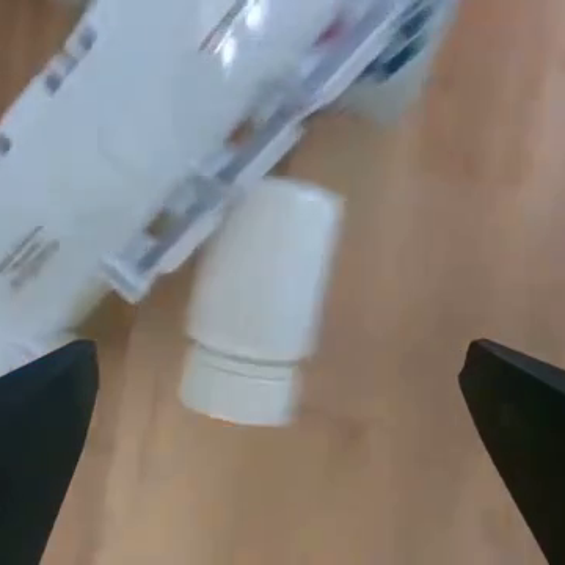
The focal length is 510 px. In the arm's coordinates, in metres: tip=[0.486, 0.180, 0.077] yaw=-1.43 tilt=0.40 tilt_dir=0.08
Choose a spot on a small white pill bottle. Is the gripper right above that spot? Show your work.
Small white pill bottle: at (264, 320)
Spot straight below the gripper: (273, 345)
Gap right in the image ≈ -0.003 m
Gap up in the image ≈ 0.008 m
Image right, in the arm's axes = (cos(yaw), sin(yaw)) = (cos(-1.43), sin(-1.43)) = (0.140, -0.990)
Image up, in the arm's axes = (-sin(yaw), cos(yaw)) = (0.990, 0.140)
Move = gap right * image right + gap up * image up = -0.003 * (0.140, -0.990) + 0.008 * (0.990, 0.140) = (0.007, 0.004) m
Target = tip + move = (0.486, 0.180) + (0.007, 0.004) = (0.493, 0.184) m
Distance to move = sqrt(0.007^2 + 0.004^2) = 0.008 m
Lined up (within 0.02 m)? 0.008 < 0.02, so yes
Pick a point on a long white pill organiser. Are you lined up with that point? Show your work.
Long white pill organiser: at (109, 189)
Spot straight below the gripper: (273, 345)
Gap right in the image ≈ -0.048 m
Gap up in the image ≈ 0.046 m
Image right, in the arm's axes = (cos(yaw), sin(yaw)) = (cos(-1.43), sin(-1.43)) = (0.140, -0.990)
Image up, in the arm's axes = (-sin(yaw), cos(yaw)) = (0.990, 0.140)
Move = gap right * image right + gap up * image up = -0.048 * (0.140, -0.990) + 0.046 * (0.990, 0.140) = (0.039, 0.054) m
Target = tip + move = (0.486, 0.180) + (0.039, 0.054) = (0.525, 0.234) m
Distance to move = sqrt(0.039^2 + 0.054^2) = 0.067 m
Lined up (within 0.02 m)? 0.067 >= 0.02, so no
